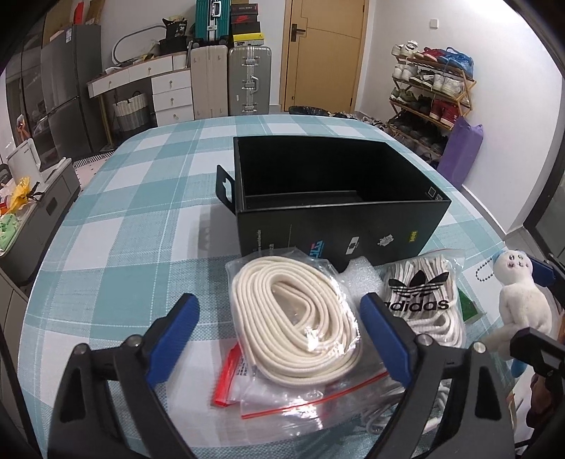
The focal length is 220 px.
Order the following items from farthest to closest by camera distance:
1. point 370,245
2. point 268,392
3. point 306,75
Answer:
point 306,75, point 370,245, point 268,392

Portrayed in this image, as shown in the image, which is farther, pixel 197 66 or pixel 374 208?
pixel 197 66

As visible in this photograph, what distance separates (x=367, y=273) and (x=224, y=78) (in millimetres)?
1826

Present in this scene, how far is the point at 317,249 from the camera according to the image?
14.6 cm

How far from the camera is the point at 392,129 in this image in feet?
4.937

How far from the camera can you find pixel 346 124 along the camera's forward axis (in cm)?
50.4

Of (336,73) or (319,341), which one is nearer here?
(319,341)

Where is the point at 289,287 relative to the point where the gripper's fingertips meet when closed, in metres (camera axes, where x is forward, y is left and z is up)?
(-0.014, -0.004, 0.006)

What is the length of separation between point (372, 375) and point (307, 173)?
20.2 cm

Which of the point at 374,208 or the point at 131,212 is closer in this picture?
the point at 374,208

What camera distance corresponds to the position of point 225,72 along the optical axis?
1.316 m

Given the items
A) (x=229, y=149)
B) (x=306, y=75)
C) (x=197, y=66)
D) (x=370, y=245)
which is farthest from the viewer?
(x=306, y=75)

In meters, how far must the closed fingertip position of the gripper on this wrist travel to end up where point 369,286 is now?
0.064

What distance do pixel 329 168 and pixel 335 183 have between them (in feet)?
0.078

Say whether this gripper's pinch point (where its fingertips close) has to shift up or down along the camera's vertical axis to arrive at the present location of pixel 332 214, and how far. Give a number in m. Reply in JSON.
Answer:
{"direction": "up", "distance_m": 0.047}

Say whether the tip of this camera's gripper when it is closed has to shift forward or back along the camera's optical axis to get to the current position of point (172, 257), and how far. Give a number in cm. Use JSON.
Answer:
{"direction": "forward", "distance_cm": 4.4}

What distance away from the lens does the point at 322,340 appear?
92 mm

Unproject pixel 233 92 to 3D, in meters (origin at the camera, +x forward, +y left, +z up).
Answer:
(1.457, 0.387, 1.156)

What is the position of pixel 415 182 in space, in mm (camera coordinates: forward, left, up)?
(183, -134, 52)

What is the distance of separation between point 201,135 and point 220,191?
318mm

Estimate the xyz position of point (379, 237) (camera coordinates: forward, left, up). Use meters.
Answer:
(0.153, -0.074, -0.002)

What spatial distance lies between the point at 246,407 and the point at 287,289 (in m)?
0.067

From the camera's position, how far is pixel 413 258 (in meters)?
0.155

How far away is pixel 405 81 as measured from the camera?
3.632 feet

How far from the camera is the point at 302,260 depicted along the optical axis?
0.128 meters

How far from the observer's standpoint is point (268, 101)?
1.587 metres

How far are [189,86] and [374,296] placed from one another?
1896 mm
